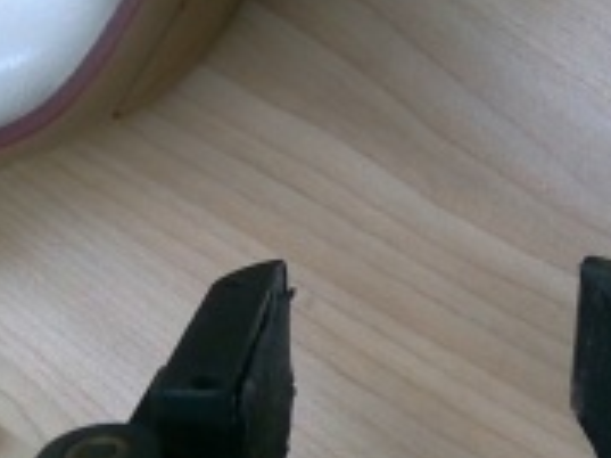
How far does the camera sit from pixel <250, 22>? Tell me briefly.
The depth of pixel <250, 22> is 177 millimetres.
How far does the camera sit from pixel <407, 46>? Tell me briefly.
The depth of pixel <407, 46> is 173 millimetres.
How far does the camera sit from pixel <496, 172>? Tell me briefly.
The depth of pixel <496, 172> is 169 millimetres.
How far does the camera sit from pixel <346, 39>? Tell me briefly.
The depth of pixel <346, 39> is 174 millimetres.
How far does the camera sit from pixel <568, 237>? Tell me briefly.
The depth of pixel <568, 237> is 166 millimetres.
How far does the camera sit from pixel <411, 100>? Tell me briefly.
The depth of pixel <411, 100> is 172 millimetres.
